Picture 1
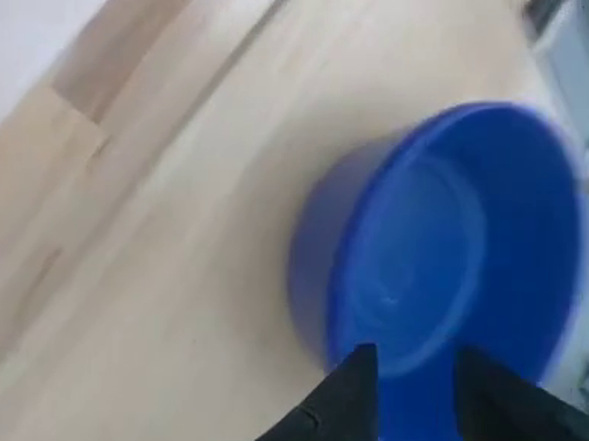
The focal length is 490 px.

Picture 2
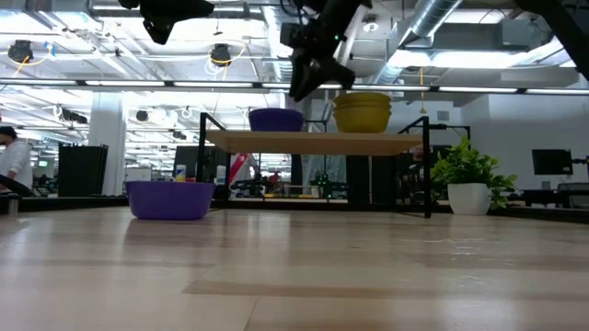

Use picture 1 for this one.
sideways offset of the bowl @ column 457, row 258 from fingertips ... right by 1.1 inches
